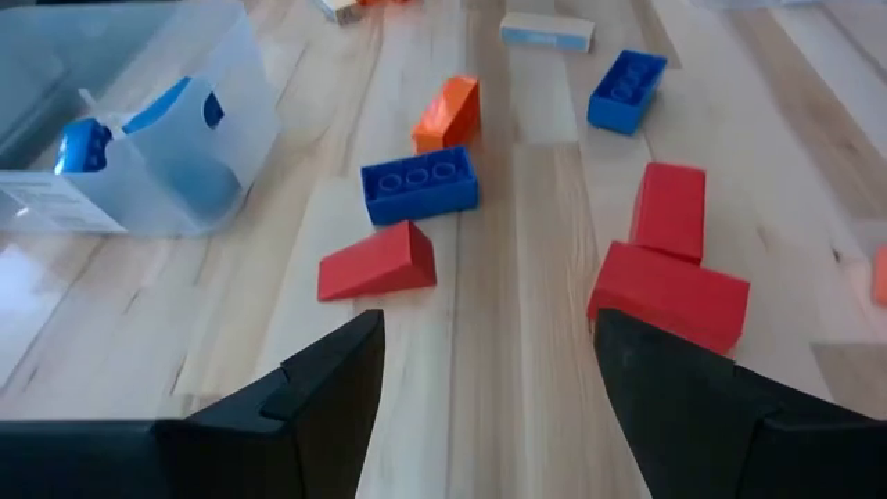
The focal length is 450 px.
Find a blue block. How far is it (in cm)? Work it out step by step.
Pixel: (420, 186)
Edge pixels: (365, 197), (476, 175)
Size in the image = √((476 − 365)² + (197 − 175)²) = 113 px
True size ≈ 6.6 cm
Distance = focal length × true size ÷ size in the image = 450 × 6.6 ÷ 113 = 26.3 cm
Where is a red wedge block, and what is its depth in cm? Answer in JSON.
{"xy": [377, 264], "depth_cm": 23.3}
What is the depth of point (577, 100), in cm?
32.7
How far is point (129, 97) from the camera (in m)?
0.378
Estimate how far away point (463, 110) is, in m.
0.289
